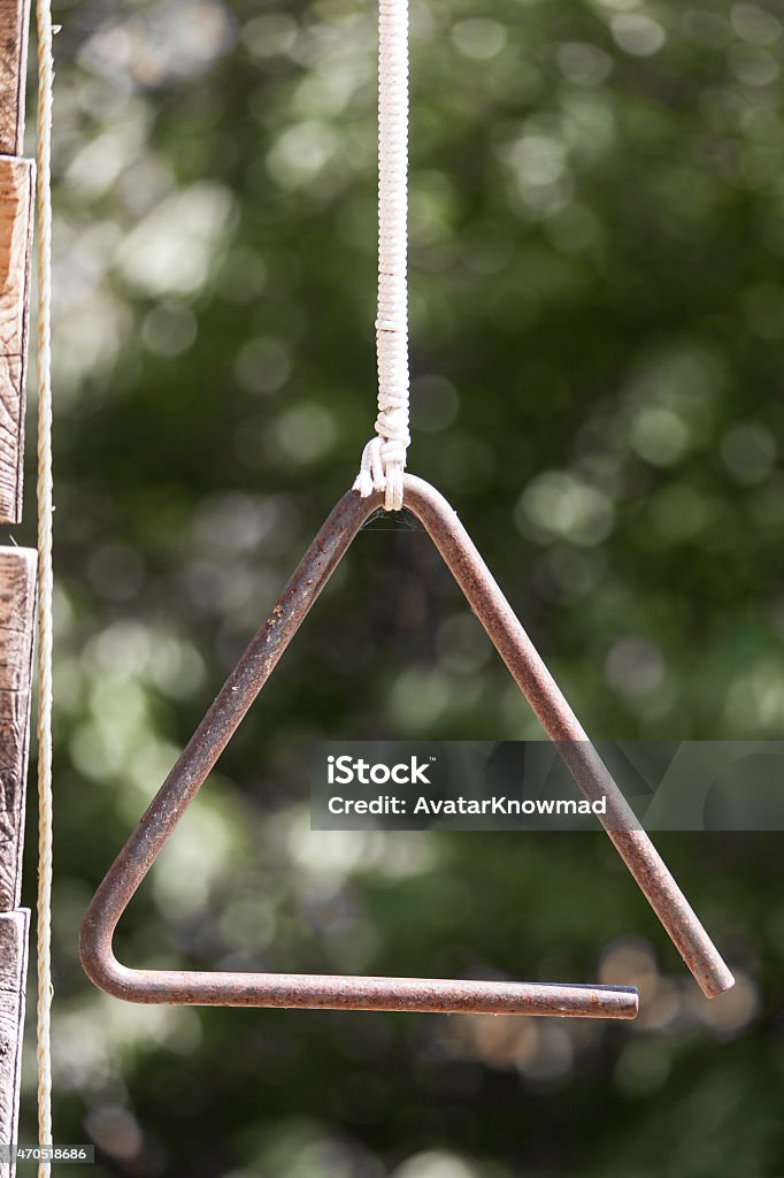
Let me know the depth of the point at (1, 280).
Approximately 77.2 centimeters

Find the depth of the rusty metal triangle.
Approximately 73.6 centimeters

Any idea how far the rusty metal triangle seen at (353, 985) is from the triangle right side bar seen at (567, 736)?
Approximately 13.3 centimeters

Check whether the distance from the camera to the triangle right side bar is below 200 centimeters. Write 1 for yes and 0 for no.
1

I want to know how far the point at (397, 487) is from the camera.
Approximately 76.3 centimeters

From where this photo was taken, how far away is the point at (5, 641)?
Approximately 76.9 centimeters

